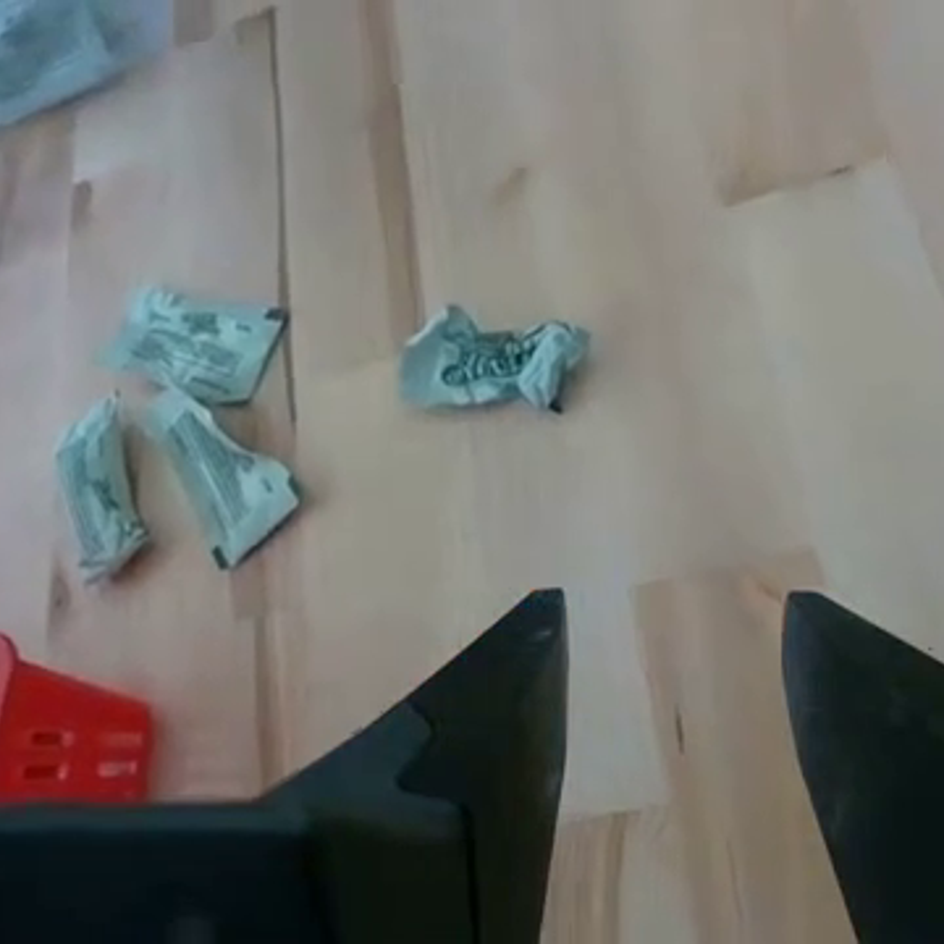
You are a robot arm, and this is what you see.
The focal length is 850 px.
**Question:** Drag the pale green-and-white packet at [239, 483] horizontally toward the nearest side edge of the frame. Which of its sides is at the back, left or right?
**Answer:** Right

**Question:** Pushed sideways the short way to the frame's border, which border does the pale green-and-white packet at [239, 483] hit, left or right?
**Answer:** Left

